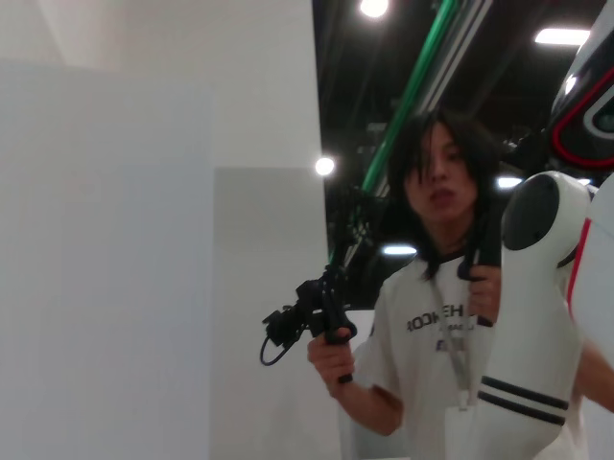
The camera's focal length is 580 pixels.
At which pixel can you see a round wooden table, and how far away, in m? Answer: I don't see the round wooden table anywhere in the frame.
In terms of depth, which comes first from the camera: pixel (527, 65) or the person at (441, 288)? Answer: the person at (441, 288)
